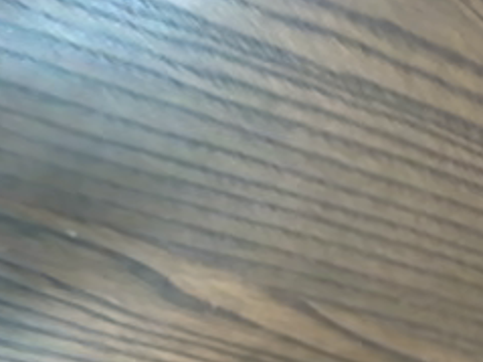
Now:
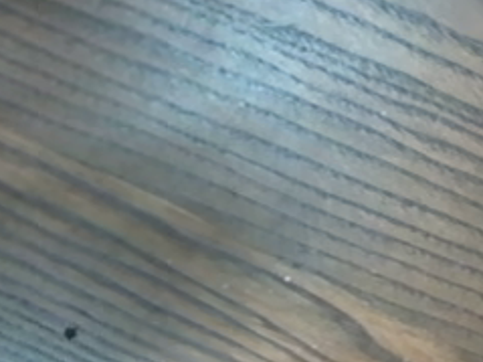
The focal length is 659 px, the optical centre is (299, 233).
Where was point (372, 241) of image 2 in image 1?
[162, 187]
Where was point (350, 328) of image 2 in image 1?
[150, 278]
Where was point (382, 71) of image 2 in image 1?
[149, 6]
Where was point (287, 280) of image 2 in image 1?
[73, 235]
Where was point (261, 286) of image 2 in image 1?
[44, 244]
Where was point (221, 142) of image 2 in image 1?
out of view
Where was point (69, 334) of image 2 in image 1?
out of view
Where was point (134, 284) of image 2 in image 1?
out of view
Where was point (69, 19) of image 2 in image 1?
out of view
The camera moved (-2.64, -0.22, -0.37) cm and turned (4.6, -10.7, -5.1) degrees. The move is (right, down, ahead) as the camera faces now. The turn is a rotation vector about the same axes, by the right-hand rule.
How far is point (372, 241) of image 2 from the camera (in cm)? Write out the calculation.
In image 1: (162, 187)
Lens distortion: small
With the camera's turn undone = (162, 187) rotated by (-4.6, 10.7, 5.1) degrees = (289, 234)
Parallax in x = 289 − 372 = -83 px
Pixels from centre = 289 − 299 = -10 px
Depth = (focal length × move right − pixels from centre × move ahead) ÷ parallax = (659 × (-2.64) − (-10) × (-0.37)) ÷ (-83) = (-1739.76 − 3.7) ÷ (-83) = -1743.46 ÷ (-83) = 21.0 cm
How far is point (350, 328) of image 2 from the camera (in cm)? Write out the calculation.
In image 1: (150, 278)
Lens distortion: small
With the camera's turn undone = (150, 278) rotated by (-4.6, 10.7, 5.1) degrees = (269, 322)
Parallax in x = 269 − 350 = -81 px
Pixels from centre = 269 − 299 = -30 px
Depth = (focal length × move right − pixels from centre × move ahead) ÷ parallax = (659 × (-2.64) − (-30) × (-0.37)) ÷ (-81) = (-1739.76 − 11.1) ÷ (-81) = -1750.86 ÷ (-81) = 21.6 cm
